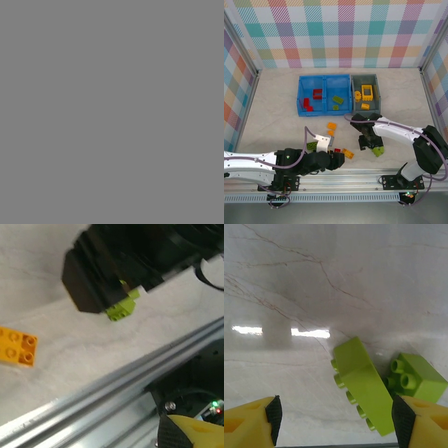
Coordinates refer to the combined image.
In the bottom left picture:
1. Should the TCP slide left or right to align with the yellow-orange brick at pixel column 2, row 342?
I'm going with left.
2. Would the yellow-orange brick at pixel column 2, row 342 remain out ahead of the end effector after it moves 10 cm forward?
yes
